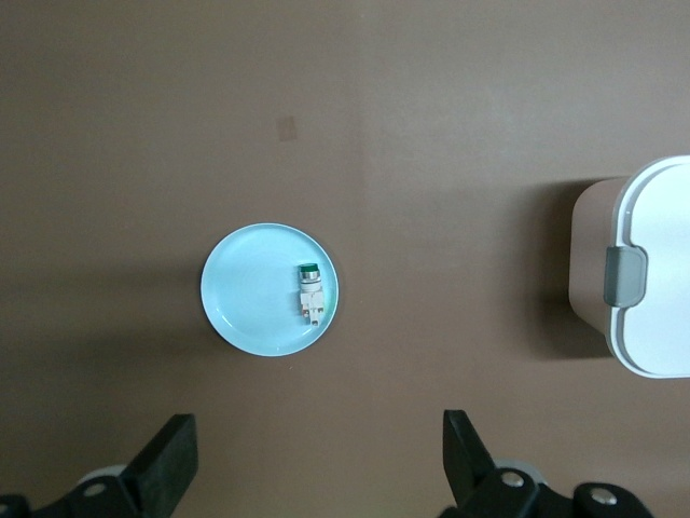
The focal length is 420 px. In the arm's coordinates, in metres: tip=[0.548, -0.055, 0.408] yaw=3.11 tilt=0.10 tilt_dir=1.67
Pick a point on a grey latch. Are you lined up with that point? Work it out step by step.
Grey latch: at (626, 261)
Where the gripper would land: (336, 252)
Gap right in the image ≈ 0.301 m
Gap up in the image ≈ 0.010 m (as if seen from straight overhead; perspective puts the point's pixel below the landing spot)
Image right, in the arm's axes = (cos(yaw), sin(yaw)) = (cos(3.11), sin(3.11)) = (-1.000, 0.032)
Image up, in the arm's axes = (-sin(yaw), cos(yaw)) = (-0.032, -1.000)
Move = gap right * image right + gap up * image up = 0.301 * (-1.000, 0.032) + 0.010 * (-0.032, -1.000) = (-0.301, 0.000) m
New position = tip + move = (0.548, -0.055) + (-0.301, 0.000) = (0.247, -0.055) m
Length of the move = sqrt((-0.301)^2 + 0.000^2) = 0.301 m
Lined up (within 0.02 m)? 0.301 >= 0.02, so no
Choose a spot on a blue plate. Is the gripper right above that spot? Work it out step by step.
Blue plate: at (250, 281)
Where the gripper would land: (336, 252)
Gap right in the image ≈ -0.118 m
Gap up in the image ≈ -0.036 m
Image right, in the arm's axes = (cos(yaw), sin(yaw)) = (cos(3.11), sin(3.11)) = (-1.000, 0.032)
Image up, in the arm's axes = (-sin(yaw), cos(yaw)) = (-0.032, -1.000)
Move = gap right * image right + gap up * image up = -0.118 * (-1.000, 0.032) + (-0.036) * (-0.032, -1.000) = (0.119, 0.032) m
New position = tip + move = (0.548, -0.055) + (0.119, 0.032) = (0.667, -0.023) m
Length of the move = sqrt(0.119^2 + 0.032^2) = 0.123 m
Lined up (within 0.02 m)? 0.123 >= 0.02, so no
